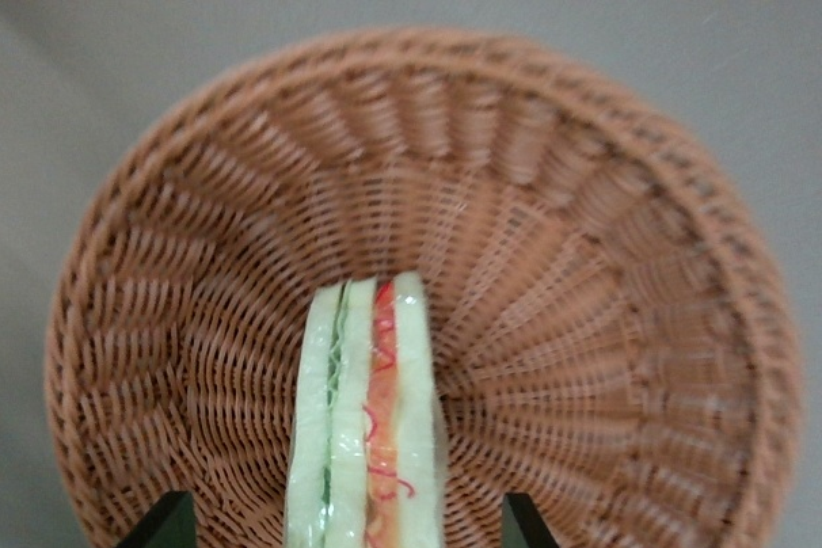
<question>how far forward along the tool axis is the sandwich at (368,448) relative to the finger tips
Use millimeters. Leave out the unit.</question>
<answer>16</answer>
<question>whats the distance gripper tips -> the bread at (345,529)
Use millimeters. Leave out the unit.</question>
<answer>12</answer>
